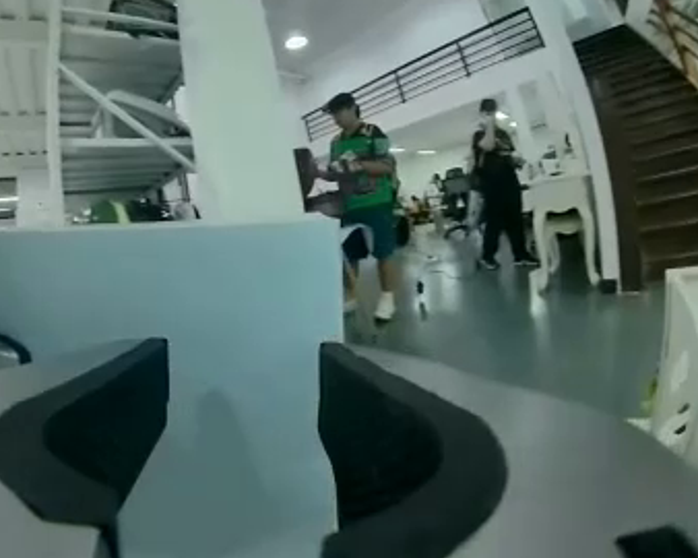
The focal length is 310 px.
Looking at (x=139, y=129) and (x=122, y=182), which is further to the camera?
(x=122, y=182)

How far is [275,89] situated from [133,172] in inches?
31.85

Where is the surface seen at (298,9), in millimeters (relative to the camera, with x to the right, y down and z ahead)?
(-703, -5697, 5120)

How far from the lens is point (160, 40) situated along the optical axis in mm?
773

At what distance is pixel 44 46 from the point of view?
1.100 m

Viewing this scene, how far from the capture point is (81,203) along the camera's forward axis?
1.422 meters

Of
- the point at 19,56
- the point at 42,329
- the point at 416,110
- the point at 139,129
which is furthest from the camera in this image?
the point at 416,110

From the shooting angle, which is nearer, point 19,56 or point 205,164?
point 205,164

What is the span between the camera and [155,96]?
47.16 inches

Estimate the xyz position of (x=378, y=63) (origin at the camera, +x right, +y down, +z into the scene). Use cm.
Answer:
(97.5, -476.9, 623.6)

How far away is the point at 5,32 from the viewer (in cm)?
81.2

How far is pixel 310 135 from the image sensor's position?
7455mm

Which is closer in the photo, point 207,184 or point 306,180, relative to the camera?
point 207,184

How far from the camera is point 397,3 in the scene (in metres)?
5.438

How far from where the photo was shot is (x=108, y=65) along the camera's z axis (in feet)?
2.571

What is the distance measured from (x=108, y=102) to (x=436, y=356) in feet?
6.365

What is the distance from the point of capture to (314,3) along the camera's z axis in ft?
16.645

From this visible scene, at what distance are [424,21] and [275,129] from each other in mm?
6958

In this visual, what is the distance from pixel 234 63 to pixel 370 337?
5.929ft

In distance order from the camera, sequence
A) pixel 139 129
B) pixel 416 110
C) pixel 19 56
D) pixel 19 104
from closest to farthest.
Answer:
pixel 139 129, pixel 19 56, pixel 19 104, pixel 416 110

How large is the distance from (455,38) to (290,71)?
13.864 feet

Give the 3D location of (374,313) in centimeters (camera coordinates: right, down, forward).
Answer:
(19.2, 25.2, 245.9)

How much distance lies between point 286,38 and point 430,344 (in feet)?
23.869
